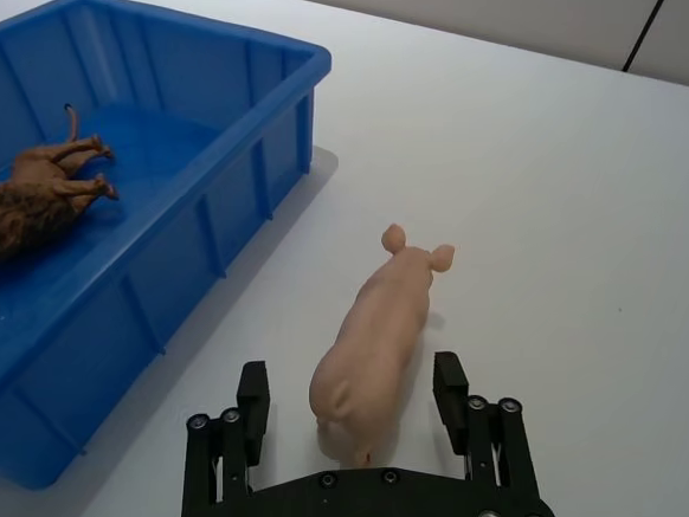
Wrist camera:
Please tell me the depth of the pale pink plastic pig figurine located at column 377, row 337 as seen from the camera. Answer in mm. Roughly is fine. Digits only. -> 156
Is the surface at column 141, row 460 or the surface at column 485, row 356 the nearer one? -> surface at column 141, row 460
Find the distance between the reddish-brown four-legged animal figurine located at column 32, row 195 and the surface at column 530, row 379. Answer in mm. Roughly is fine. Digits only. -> 243
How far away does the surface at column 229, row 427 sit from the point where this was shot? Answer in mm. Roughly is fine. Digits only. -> 142
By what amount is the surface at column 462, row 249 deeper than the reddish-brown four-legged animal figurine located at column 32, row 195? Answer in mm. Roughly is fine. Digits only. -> 43
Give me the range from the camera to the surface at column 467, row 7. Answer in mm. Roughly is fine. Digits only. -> 442
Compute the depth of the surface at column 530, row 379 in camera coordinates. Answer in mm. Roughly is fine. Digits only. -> 207
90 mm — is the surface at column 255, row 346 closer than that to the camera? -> No.
